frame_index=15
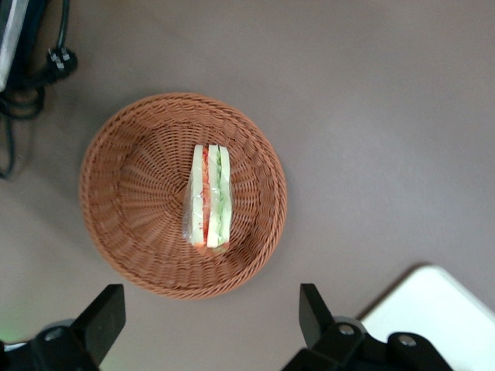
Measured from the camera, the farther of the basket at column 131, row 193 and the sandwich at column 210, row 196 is the basket.
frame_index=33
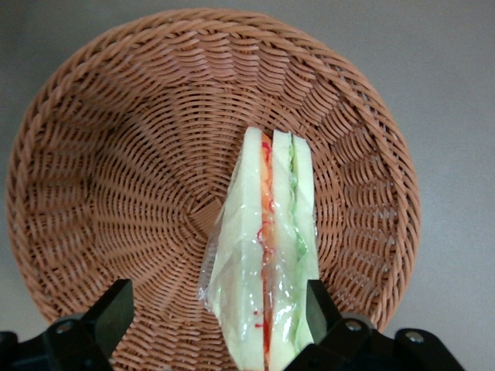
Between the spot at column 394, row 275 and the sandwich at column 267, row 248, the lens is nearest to the sandwich at column 267, row 248.
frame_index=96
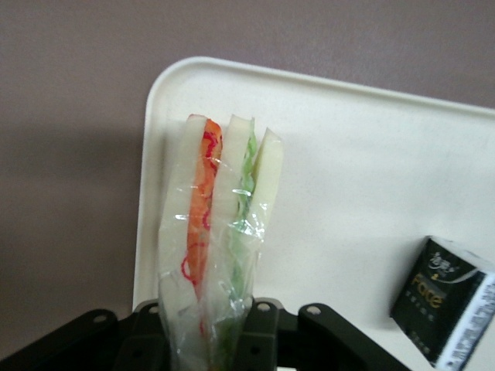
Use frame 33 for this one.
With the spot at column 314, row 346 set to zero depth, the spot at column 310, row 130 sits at 14.1 centimeters.
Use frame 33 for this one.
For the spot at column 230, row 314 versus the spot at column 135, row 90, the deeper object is the spot at column 135, row 90.
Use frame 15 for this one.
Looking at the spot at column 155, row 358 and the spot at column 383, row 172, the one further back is the spot at column 155, row 358.
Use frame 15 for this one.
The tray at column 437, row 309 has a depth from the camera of 47.9 centimeters.
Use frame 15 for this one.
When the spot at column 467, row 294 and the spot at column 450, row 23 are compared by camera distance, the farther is the spot at column 467, row 294.
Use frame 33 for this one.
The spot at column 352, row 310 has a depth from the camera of 22.8 centimeters.
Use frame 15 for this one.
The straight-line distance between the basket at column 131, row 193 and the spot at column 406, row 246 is 43.5 centimeters.
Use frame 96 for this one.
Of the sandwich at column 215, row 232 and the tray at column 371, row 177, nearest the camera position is the sandwich.
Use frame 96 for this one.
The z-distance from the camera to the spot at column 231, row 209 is 14.8 centimeters.
